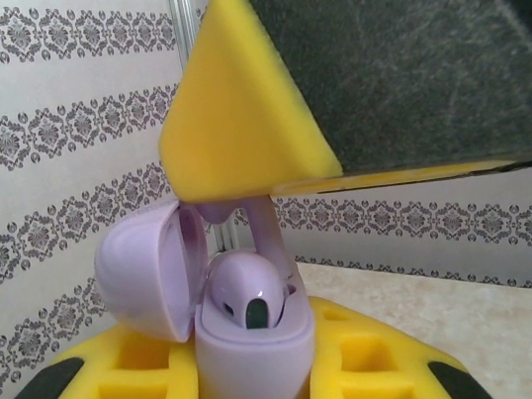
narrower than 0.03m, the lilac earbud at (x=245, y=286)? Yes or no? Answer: Yes
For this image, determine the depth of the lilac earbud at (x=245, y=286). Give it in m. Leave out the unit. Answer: 0.066
